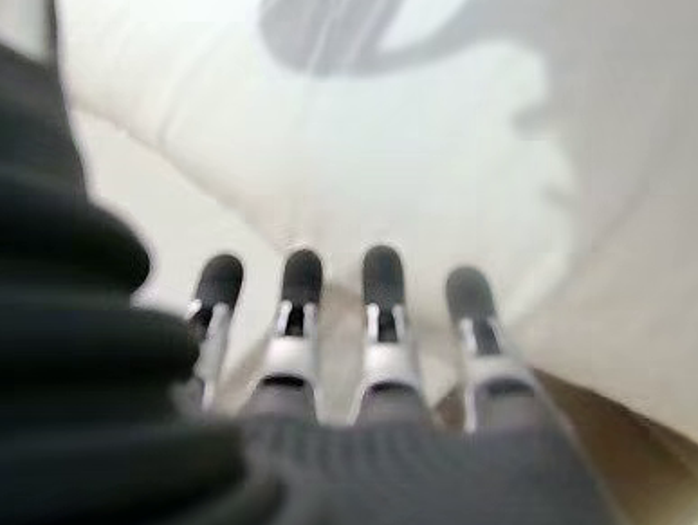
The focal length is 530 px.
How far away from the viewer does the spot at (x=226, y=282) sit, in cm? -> 13.3 cm
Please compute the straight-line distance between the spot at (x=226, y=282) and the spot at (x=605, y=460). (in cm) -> 31.1 cm
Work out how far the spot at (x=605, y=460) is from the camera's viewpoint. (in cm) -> 35.3 cm
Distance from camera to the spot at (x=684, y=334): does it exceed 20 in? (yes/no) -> no
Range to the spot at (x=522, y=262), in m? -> 0.243 m
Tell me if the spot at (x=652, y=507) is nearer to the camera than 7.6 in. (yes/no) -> no
